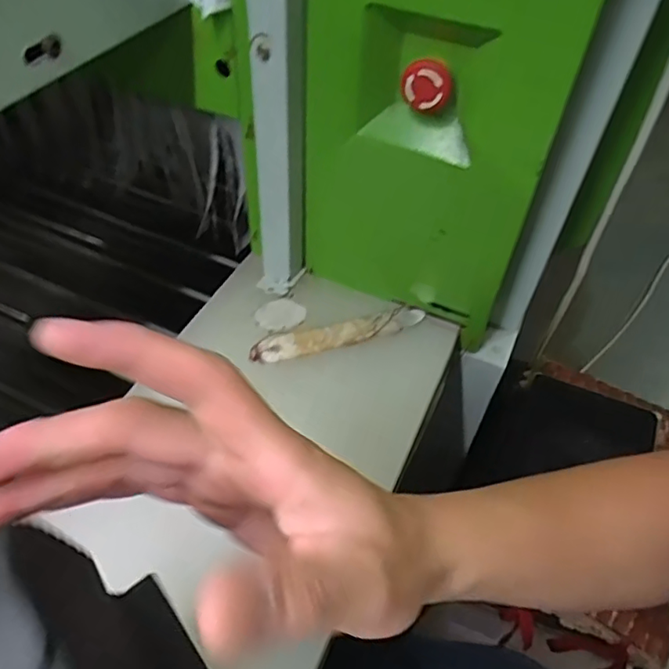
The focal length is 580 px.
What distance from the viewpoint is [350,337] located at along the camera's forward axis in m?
0.542

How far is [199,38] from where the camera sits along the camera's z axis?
18.62 inches

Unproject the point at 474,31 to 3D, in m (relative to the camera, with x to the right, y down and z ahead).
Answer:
(0.096, -0.207, 0.396)

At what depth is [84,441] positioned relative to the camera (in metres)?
0.205

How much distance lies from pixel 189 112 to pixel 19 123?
0.881ft

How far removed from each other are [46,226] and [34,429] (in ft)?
2.076

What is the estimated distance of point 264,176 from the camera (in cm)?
50.9

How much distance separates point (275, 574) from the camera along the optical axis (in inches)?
6.36

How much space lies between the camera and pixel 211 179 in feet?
1.979

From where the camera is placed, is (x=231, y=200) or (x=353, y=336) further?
(x=231, y=200)

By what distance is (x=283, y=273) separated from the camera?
1.929ft

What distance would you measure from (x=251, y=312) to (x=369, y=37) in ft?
0.882

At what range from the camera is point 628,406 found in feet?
2.493

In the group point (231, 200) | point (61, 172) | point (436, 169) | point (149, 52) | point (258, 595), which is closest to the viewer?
point (258, 595)

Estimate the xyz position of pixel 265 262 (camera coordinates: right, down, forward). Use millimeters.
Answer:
(-70, -74, 588)

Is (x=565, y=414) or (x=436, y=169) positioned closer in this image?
(x=436, y=169)

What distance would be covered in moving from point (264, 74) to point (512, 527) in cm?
35.7

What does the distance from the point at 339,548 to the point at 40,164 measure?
696 millimetres

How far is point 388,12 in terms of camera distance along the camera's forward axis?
41.8cm

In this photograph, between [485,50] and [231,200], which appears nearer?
[485,50]

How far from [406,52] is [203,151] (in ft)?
0.766

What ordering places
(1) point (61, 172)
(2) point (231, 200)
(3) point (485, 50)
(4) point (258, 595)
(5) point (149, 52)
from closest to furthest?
(4) point (258, 595) → (3) point (485, 50) → (5) point (149, 52) → (2) point (231, 200) → (1) point (61, 172)

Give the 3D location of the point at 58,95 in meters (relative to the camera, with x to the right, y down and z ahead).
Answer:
(-0.302, -0.261, 0.634)
